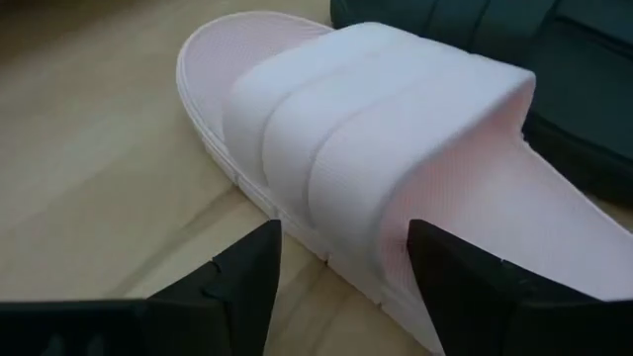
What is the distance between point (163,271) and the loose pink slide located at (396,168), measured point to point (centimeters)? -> 9.2 centimeters.
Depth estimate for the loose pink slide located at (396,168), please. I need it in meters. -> 0.086 meters.
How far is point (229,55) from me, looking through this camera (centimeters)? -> 15.4 centimeters.
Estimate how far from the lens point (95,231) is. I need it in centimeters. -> 12.3 centimeters.
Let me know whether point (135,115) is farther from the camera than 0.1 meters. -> Yes.
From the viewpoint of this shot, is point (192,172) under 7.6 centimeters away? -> No.
